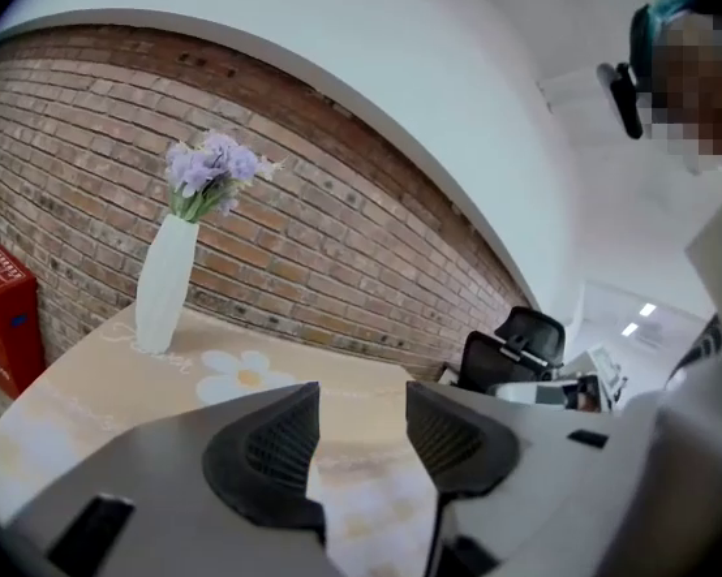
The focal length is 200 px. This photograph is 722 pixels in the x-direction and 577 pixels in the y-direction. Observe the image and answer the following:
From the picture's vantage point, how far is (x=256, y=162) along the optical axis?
0.208 meters

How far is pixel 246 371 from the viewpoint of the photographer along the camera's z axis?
12.46 inches

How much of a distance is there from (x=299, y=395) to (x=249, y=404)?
0.076 ft

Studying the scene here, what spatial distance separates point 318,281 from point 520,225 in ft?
3.529

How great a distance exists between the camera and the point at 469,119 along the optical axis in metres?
0.549

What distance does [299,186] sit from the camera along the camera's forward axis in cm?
53.3

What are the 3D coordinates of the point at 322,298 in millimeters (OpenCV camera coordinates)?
(-131, 36, 663)

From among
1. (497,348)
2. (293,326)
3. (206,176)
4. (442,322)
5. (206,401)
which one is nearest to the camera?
(206,176)

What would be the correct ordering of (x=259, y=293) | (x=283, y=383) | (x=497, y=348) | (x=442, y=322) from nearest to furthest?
1. (x=283, y=383)
2. (x=259, y=293)
3. (x=497, y=348)
4. (x=442, y=322)

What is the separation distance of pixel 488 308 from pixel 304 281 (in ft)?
3.788

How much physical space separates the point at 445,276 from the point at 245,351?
0.844 m

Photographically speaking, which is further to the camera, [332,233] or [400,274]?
[400,274]

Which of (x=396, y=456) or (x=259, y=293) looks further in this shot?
(x=259, y=293)

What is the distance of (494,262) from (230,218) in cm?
130.4

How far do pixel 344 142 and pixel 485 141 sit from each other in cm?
58.0

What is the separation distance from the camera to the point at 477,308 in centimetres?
109.2

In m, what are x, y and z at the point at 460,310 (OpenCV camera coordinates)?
(0.551, 0.124, 1.017)

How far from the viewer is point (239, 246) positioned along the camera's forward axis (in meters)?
0.510

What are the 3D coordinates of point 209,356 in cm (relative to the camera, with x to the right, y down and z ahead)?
(-27.4, 12.3, 29.5)

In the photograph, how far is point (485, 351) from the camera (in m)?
0.806

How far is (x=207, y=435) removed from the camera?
0.039 meters

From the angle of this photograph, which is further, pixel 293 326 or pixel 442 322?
pixel 442 322

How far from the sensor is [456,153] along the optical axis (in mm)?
567
